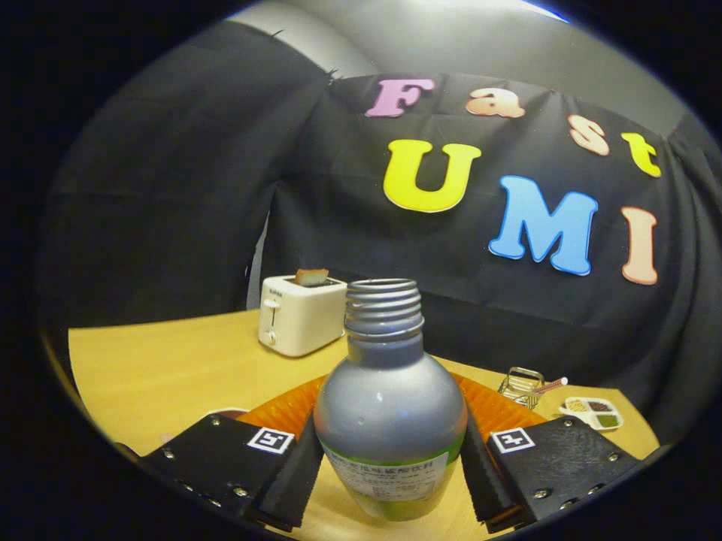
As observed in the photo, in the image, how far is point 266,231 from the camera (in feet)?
3.61

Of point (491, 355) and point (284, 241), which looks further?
point (284, 241)

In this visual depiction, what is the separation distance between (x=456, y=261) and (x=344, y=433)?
693mm

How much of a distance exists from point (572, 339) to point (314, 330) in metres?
0.73

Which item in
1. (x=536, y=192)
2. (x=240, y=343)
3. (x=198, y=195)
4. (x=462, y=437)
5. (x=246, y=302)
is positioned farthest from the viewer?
(x=246, y=302)

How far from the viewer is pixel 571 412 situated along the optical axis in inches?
10.49

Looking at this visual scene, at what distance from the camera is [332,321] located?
0.60 metres

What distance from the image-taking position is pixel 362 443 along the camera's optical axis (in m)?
0.07

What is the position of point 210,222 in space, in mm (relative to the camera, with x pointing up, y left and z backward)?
(232, 626, -866)

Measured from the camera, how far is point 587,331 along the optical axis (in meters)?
0.47

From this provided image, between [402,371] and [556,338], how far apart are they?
2.399ft

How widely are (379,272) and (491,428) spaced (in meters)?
0.74

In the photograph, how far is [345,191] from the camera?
886 millimetres

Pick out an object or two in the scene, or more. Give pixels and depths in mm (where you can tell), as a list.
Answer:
- bench (158, 368)
- uncapped silver bottle (389, 421): 69 mm
- orange coaster (286, 409): 93 mm

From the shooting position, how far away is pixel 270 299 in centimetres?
50.5

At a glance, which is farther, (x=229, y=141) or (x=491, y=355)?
(x=229, y=141)

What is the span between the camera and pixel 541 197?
1.888ft

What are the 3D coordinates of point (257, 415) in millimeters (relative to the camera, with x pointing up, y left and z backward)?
(-72, 49, -85)
